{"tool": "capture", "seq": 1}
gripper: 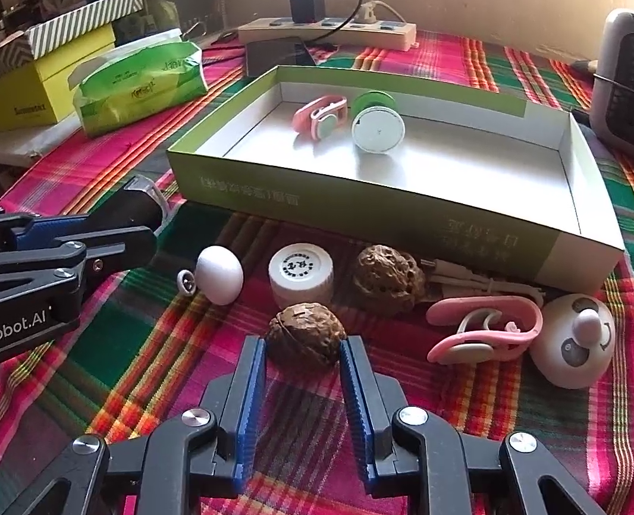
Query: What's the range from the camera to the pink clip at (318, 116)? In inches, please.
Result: The depth is 9.4 inches.
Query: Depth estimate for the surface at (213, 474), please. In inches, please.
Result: 2.5 inches.
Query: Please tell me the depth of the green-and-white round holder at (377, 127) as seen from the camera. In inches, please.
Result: It's roughly 8.6 inches from the lens.
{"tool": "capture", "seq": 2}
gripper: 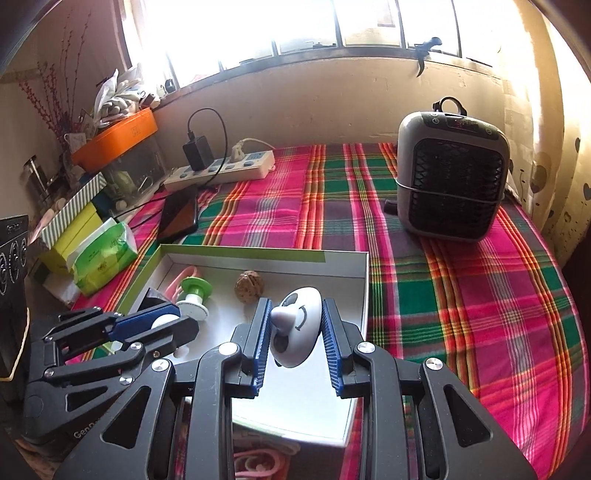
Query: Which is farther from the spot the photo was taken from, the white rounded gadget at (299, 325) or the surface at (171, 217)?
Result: The surface at (171, 217) is more distant.
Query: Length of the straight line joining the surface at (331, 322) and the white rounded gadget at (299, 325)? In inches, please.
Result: Somewhere around 0.7 inches.
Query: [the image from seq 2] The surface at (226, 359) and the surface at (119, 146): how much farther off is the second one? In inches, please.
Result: It's 11.7 inches deeper.
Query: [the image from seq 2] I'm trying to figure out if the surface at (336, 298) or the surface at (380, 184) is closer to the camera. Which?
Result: Pretty sure it's the surface at (336, 298).
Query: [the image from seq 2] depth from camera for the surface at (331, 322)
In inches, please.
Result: Close to 3.8 inches.
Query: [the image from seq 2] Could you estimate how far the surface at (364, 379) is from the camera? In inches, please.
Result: 2.6 inches.
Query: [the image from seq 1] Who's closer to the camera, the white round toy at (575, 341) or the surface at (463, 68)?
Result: That's the white round toy at (575, 341).
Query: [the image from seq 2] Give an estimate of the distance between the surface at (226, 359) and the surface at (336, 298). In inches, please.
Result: They're about 5.4 inches apart.
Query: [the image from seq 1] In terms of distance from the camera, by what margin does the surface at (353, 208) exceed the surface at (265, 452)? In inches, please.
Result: The surface at (353, 208) sits 2.0 inches further back.
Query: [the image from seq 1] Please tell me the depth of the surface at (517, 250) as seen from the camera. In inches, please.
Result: The camera is 5.7 inches from the surface at (517, 250).
